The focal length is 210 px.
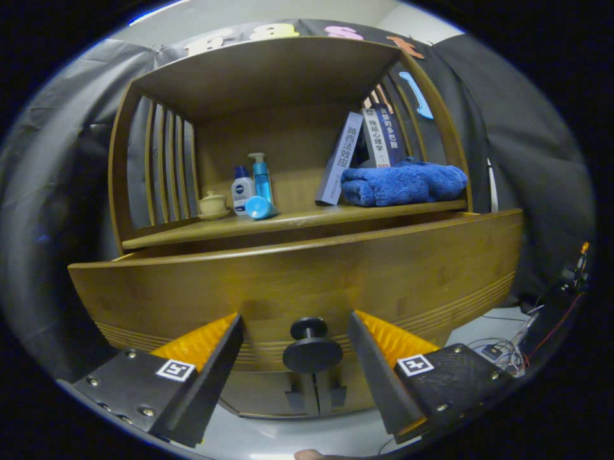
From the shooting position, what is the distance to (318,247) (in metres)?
0.141

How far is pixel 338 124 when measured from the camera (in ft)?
1.828

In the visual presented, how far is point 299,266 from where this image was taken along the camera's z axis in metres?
0.140

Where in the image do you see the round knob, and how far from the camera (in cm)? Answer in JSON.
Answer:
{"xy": [312, 348], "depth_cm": 11.4}

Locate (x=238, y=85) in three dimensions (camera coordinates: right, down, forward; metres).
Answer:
(-0.153, -0.396, 0.358)

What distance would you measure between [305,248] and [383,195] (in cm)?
14.9

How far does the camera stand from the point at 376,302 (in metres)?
0.149

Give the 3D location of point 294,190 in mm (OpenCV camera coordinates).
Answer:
(-34, -128, 573)

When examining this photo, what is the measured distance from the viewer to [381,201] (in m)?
0.243

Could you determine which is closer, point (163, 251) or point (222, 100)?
point (163, 251)

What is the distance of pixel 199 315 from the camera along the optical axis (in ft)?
0.451

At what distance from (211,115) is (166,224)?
409mm

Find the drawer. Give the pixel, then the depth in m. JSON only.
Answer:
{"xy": [297, 281], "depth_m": 0.141}

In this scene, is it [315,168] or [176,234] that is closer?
[176,234]

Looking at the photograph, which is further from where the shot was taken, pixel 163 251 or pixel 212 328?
pixel 163 251

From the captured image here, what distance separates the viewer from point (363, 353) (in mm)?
101

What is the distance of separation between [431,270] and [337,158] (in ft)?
1.079

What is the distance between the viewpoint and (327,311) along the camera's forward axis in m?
0.146

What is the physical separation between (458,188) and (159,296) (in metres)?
0.365
